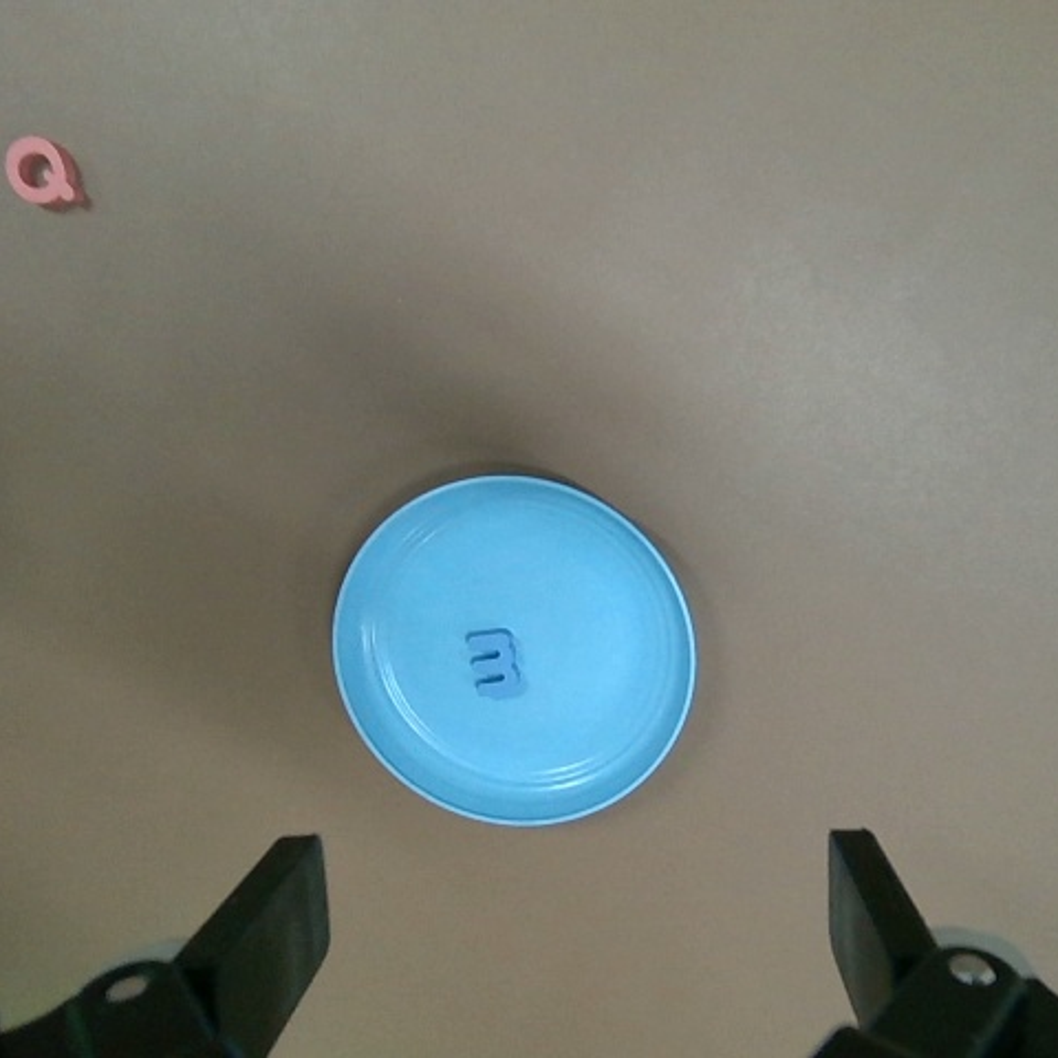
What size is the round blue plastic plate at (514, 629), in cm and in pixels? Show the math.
Actual span ≈ 19.6 cm
Edge pixels: (386, 521), (643, 779)
Span in the image = √((643 − 386)² + (779 − 521)²) = 364 px
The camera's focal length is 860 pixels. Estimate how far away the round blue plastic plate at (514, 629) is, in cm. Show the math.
Depth = focal length × actual span ÷ span in the image = 860 × 19.6 ÷ 364 = 46.3 cm
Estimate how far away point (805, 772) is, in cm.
48.1
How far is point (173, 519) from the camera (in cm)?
47.9
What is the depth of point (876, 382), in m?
0.436
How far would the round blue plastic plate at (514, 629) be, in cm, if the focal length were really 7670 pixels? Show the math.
Depth = focal length × actual span ÷ span in the image = 7670 × 19.6 ÷ 364 = 413.0 cm
